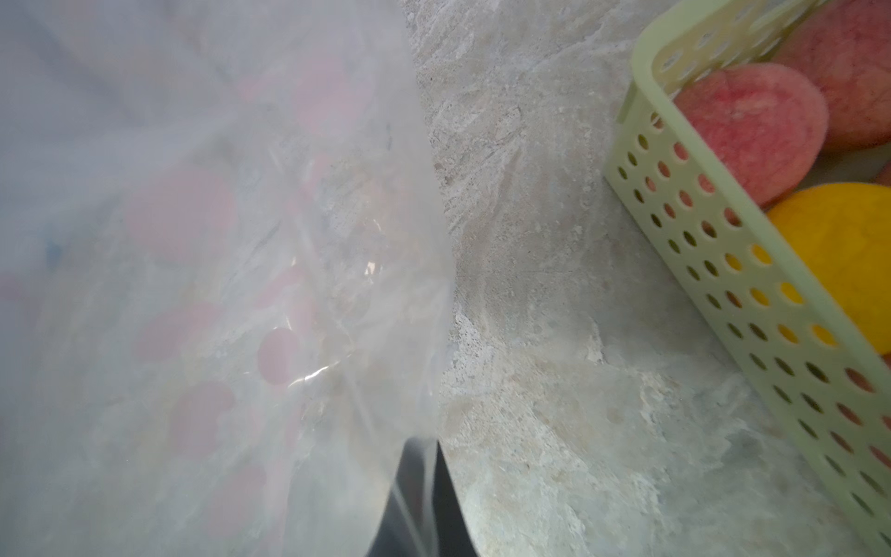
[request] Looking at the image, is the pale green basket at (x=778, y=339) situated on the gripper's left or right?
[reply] right
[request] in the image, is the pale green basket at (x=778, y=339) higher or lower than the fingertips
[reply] higher
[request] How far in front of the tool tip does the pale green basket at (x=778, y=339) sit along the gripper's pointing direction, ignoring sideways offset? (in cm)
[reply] 4.1
